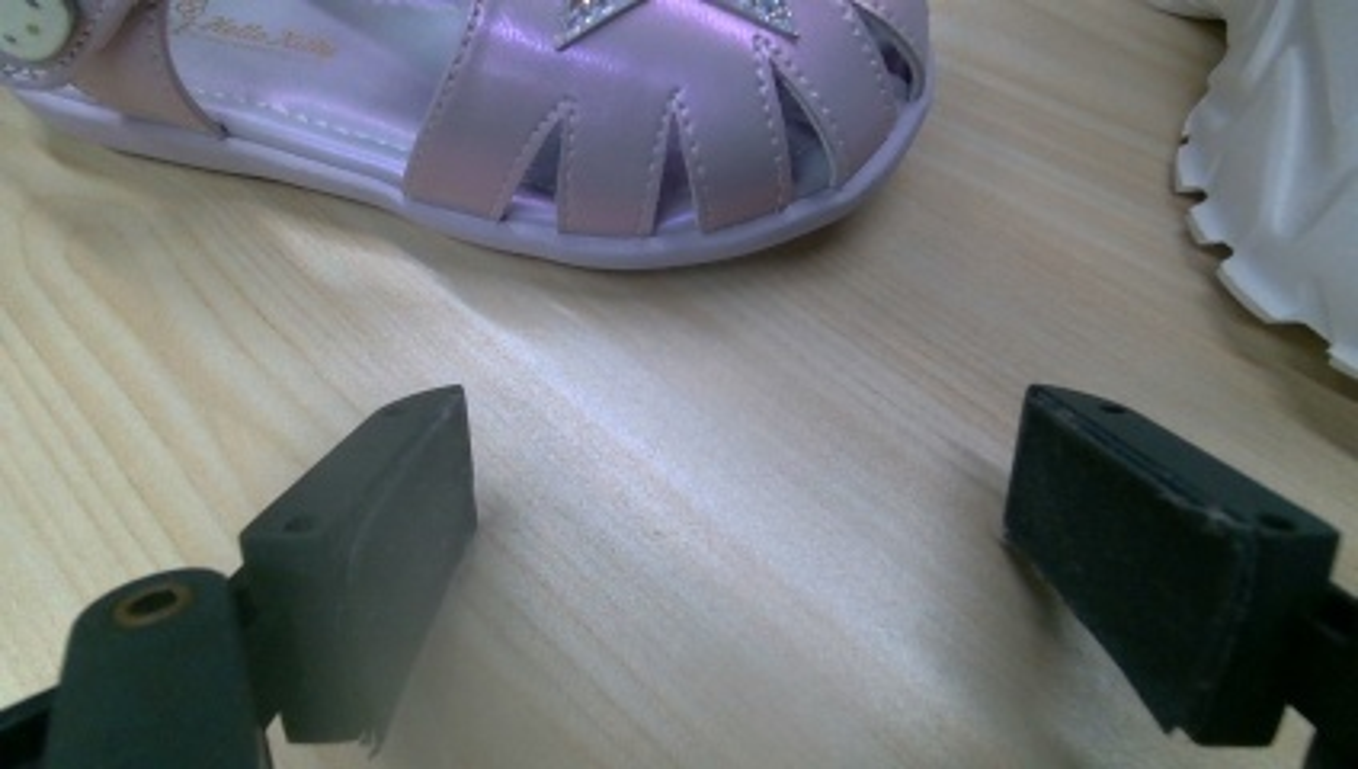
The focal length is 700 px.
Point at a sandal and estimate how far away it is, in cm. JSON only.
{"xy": [587, 132], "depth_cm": 10.4}
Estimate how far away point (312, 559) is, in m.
0.06
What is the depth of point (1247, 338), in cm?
11.7
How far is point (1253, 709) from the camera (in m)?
0.06
